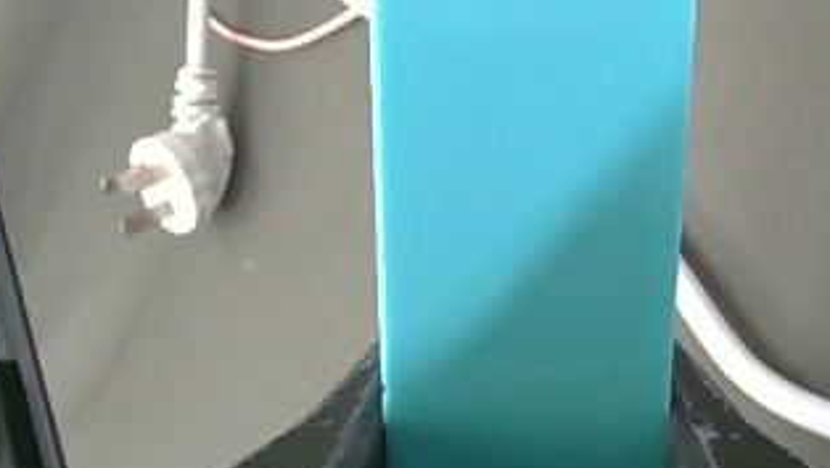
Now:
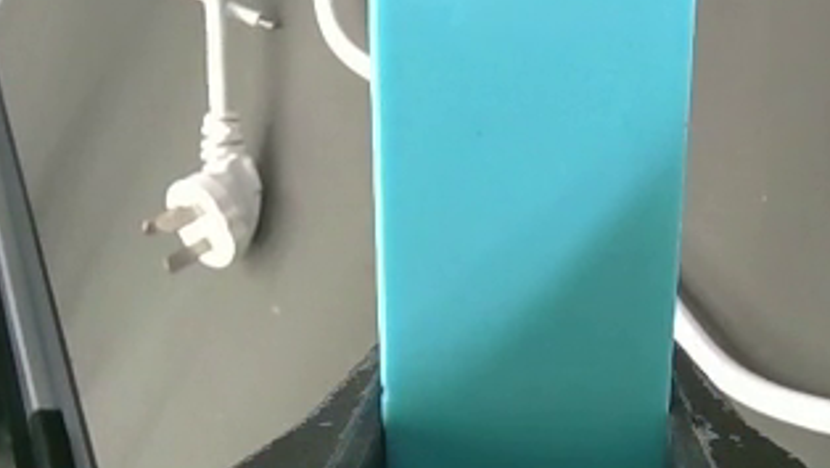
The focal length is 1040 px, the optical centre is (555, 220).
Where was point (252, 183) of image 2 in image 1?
[223, 148]
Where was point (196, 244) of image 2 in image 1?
[158, 207]
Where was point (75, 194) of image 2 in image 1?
[31, 135]
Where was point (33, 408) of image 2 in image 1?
out of view
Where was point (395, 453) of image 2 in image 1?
on the gripper
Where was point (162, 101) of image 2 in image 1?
[125, 41]
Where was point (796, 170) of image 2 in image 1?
out of view
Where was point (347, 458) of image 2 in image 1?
on the gripper
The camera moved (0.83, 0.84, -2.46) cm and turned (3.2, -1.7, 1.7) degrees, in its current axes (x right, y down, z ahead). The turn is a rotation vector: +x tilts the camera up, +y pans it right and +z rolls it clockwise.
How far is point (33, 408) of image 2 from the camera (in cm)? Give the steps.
Match in image 1: out of view, so can't triangulate
Depth ~ 49.1 cm
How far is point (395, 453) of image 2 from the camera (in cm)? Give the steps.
Match in image 1: it moves with the camera, so can't triangulate
Depth ~ 10.7 cm
